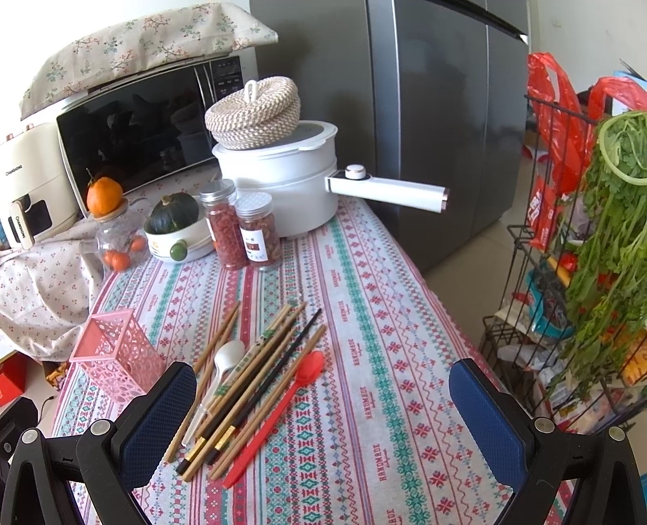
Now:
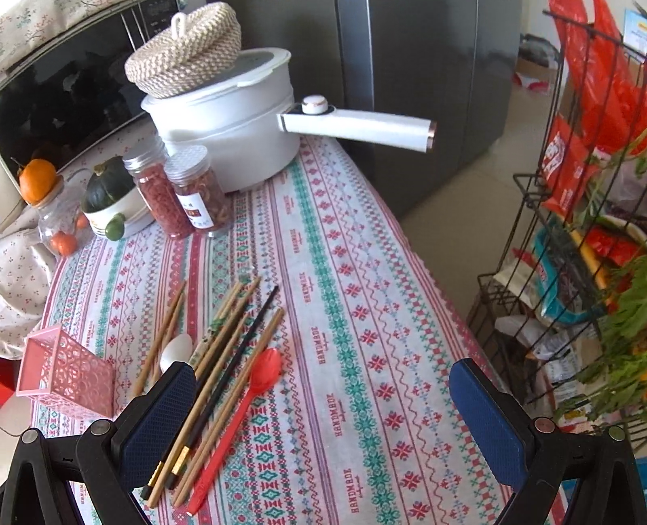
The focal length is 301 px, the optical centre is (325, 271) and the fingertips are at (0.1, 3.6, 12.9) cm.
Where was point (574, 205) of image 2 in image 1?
[549, 239]
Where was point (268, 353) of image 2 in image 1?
[312, 356]
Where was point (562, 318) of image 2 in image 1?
[549, 333]
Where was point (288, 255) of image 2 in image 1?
[329, 288]
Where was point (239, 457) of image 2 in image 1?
[281, 436]
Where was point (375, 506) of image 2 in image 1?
[400, 475]
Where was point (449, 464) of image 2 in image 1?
[461, 440]
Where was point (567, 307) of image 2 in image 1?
[551, 322]
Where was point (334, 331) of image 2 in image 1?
[366, 342]
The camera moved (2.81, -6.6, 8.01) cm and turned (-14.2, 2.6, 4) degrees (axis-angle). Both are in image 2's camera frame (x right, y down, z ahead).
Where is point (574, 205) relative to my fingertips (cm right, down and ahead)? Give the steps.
Match in image 1: (549, 239)
Lens distortion: too large to triangulate
Depth by eye ≈ 19.1 cm
Right of the camera ≈ 21.9 cm
Down from the camera ≈ -5.8 cm
Offset = (right, down, depth) − fingertips = (21.9, -5.8, 19.1) − (0.1, 3.6, 12.9) = (21.8, -9.4, 6.2) cm
Between the fingers? no
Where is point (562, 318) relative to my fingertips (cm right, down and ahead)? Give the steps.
Match in image 1: (549, 333)
Lens distortion: significant, but it mostly cancels in the depth
Without the rotation = (549, 333) rotated by (14.2, -2.6, -4) degrees = (527, 242)
Shift in y = 242 − 318 = -76 px
Pixels from centre = 242 − 271 = -29 px
Depth = (focal length × move down − pixels from centre × move ahead) ÷ shift = (301 × (-6.6) − (-29) × 8.01) ÷ (-76) = (-1986.6 − (-232.29)) ÷ (-76) = -1754.31 ÷ (-76) = 23.1 cm
Right of the camera ≈ 24.0 cm
Down from the camera ≈ 4.8 cm
Offset = (right, down, depth) − fingertips = (24.0, 4.8, 23.1) − (0.1, 3.6, 12.9) = (23.9, 1.2, 10.2) cm
Between the fingers? no
